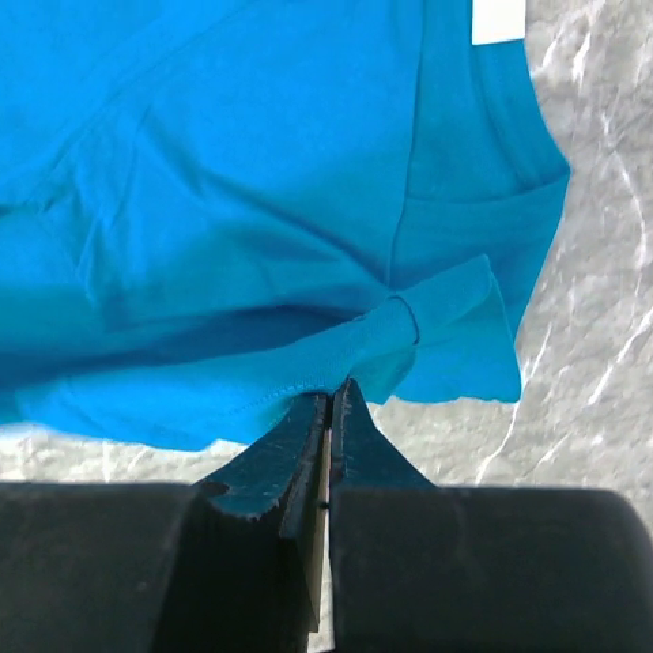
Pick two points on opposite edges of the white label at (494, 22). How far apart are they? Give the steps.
Actual size ≈ 2.4 cm
Endpoints: (472, 22), (524, 22)
Apparent size = 524 - 472 = 52 px
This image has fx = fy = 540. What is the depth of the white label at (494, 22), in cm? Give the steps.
Distance = focal length * actual size / apparent size = 540 * 2.4 / 52 = 24.9 cm
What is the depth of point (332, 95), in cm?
24.8
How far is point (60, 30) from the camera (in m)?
0.229
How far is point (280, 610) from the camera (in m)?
0.064
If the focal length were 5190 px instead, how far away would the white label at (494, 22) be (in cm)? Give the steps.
Distance = focal length * actual size / apparent size = 5190 * 2.4 / 52 = 239.5 cm
